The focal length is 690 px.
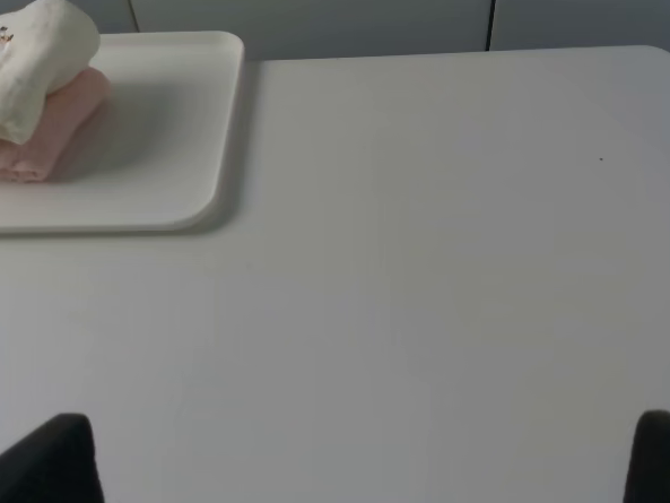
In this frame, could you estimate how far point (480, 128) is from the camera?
580 millimetres

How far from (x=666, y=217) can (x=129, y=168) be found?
1.370 ft

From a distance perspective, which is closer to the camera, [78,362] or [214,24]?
[78,362]

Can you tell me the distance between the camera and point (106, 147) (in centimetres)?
58.9

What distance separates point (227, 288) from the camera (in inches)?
18.57

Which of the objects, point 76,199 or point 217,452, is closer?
point 217,452

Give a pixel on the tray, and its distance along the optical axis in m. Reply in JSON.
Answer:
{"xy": [168, 155], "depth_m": 0.580}

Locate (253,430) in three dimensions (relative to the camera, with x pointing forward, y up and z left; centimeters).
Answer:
(40.0, -10.4, 4.7)

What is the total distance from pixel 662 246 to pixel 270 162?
11.82 inches

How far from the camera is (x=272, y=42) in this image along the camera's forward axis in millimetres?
779

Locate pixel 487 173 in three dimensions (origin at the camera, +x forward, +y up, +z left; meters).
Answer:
(0.542, 0.061, -0.120)

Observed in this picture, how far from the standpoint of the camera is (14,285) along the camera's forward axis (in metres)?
0.479

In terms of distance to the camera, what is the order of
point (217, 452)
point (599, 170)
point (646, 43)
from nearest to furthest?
point (217, 452) → point (599, 170) → point (646, 43)

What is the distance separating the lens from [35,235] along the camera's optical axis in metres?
0.510

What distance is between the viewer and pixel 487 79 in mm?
626

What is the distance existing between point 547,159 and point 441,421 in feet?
0.824

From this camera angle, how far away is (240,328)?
44.9cm

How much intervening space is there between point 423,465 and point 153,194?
30.1 centimetres
